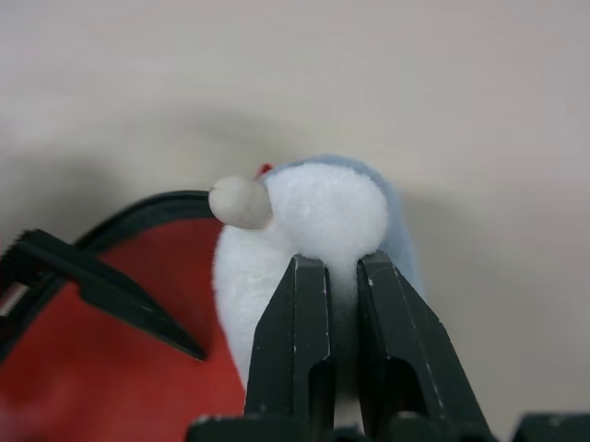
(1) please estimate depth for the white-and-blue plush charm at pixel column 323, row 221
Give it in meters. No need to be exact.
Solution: 0.09
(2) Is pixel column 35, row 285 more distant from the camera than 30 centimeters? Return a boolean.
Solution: False
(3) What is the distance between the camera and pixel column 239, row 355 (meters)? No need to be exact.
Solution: 0.10
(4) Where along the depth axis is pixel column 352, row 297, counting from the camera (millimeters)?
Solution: 84
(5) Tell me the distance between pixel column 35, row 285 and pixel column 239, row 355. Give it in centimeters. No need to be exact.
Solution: 10
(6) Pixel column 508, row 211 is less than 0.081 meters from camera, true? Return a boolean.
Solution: False
